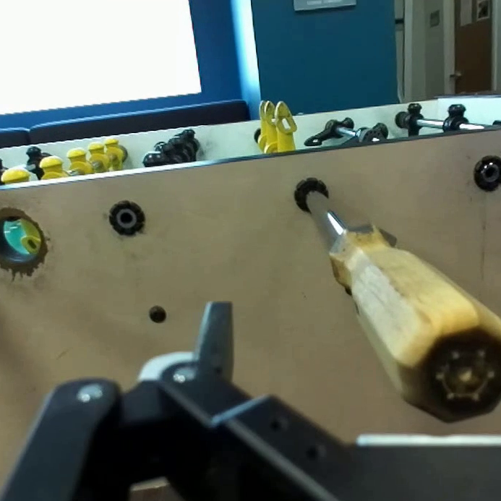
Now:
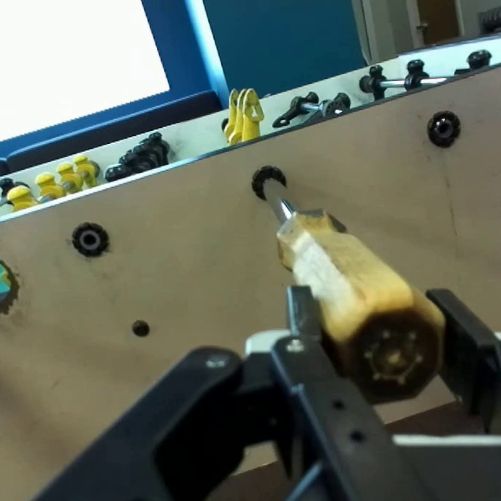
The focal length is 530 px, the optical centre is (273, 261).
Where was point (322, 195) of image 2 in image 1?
[362, 216]
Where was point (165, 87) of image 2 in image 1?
[197, 89]
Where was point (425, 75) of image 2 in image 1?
[465, 120]
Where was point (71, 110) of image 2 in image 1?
[102, 95]
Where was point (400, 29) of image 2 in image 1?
[434, 75]
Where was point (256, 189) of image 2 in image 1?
[298, 199]
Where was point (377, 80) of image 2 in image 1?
[414, 118]
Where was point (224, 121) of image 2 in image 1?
[257, 131]
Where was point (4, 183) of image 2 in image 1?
[32, 152]
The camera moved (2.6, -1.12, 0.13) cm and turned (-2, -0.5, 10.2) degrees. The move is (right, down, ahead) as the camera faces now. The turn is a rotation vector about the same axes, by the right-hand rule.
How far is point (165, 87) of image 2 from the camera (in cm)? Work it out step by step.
In image 1: (197, 89)
Lens distortion: small
Without the rotation = (197, 89) rotated by (2, 0.5, -10.2) degrees = (170, 85)
Shift in x = 170 - 165 = 5 px, too small to triangulate
Depth by eye ≈ 243.4 cm
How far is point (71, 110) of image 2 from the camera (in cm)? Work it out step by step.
In image 1: (102, 95)
Lens distortion: small
Without the rotation = (102, 95) rotated by (2, 0.5, -10.2) degrees = (77, 108)
Shift in x = 77 - 71 = 6 px, too small to triangulate
Depth by eye ≈ 241.3 cm
